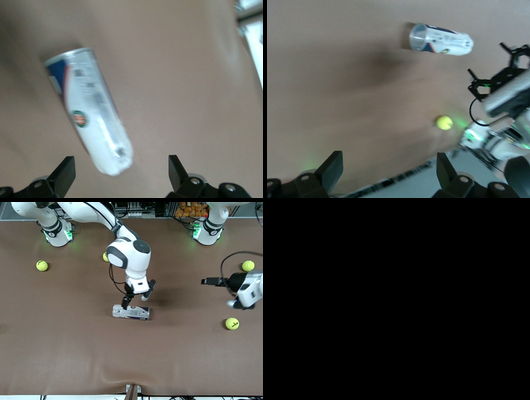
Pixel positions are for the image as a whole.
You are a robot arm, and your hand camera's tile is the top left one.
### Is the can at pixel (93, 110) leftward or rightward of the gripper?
Left

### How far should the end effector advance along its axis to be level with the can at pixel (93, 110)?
About 3.5 in

